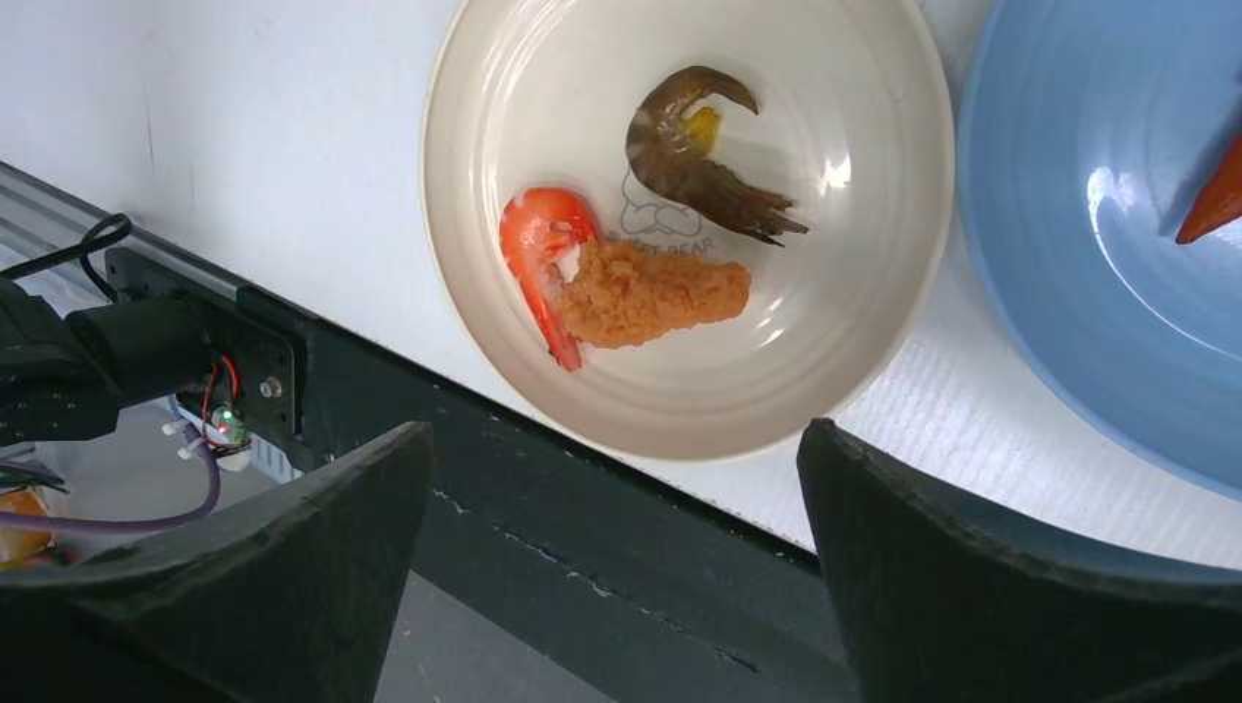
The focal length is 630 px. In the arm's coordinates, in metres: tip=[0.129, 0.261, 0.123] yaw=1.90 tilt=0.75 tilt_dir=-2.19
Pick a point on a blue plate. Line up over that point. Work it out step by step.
Blue plate: pixel (1102, 109)
Spot straight below the gripper: (753, 334)
Error right in the picture: about 0.094 m
Error up in the picture: about 0.076 m
Picture right, in the arm's axes = (cos(yaw), sin(yaw)) = (cos(1.90), sin(1.90)) = (-0.323, 0.946)
Picture up, in the arm's axes = (-sin(yaw), cos(yaw)) = (-0.946, -0.323)
Move = error right * picture right + error up * picture up = 0.094 * (-0.323, 0.946) + 0.076 * (-0.946, -0.323) = (-0.102, 0.064) m
Goal = tip + move = (0.129, 0.261) + (-0.102, 0.064) = (0.027, 0.325) m
Length of the move = sqrt((-0.102)^2 + 0.064^2) = 0.120 m
Lined up before the move (within 0.02 m)? 0.120 >= 0.02, so no
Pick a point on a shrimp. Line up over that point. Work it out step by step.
Shrimp: pixel (670, 139)
Spot straight below the gripper: (753, 334)
Error right in the picture: about -0.032 m
Error up in the picture: about 0.069 m
Picture right, in the arm's axes = (cos(yaw), sin(yaw)) = (cos(1.90), sin(1.90)) = (-0.323, 0.946)
Picture up, in the arm's axes = (-sin(yaw), cos(yaw)) = (-0.946, -0.323)
Move = error right * picture right + error up * picture up = -0.032 * (-0.323, 0.946) + 0.069 * (-0.946, -0.323) = (-0.055, -0.053) m
Goal = tip + move = (0.129, 0.261) + (-0.055, -0.053) = (0.074, 0.208) m
Length of the move = sqrt((-0.055)^2 + (-0.053)^2) = 0.076 m
Lined up before the move (within 0.02 m)? 0.076 >= 0.02, so no
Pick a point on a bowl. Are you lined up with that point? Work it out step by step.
Bowl: pixel (549, 69)
Spot straight below the gripper: (753, 334)
Error right in the picture: about -0.085 m
Error up in the picture: about 0.097 m
Picture right, in the arm's axes = (cos(yaw), sin(yaw)) = (cos(1.90), sin(1.90)) = (-0.323, 0.946)
Picture up, in the arm's axes = (-sin(yaw), cos(yaw)) = (-0.946, -0.323)
Move = error right * picture right + error up * picture up = -0.085 * (-0.323, 0.946) + 0.097 * (-0.946, -0.323) = (-0.064, -0.112) m
Goal = tip + move = (0.129, 0.261) + (-0.064, -0.112) = (0.065, 0.149) m
Length of the move = sqrt((-0.064)^2 + (-0.112)^2) = 0.129 m
Lined up (within 0.02 m)? 0.129 >= 0.02, so no
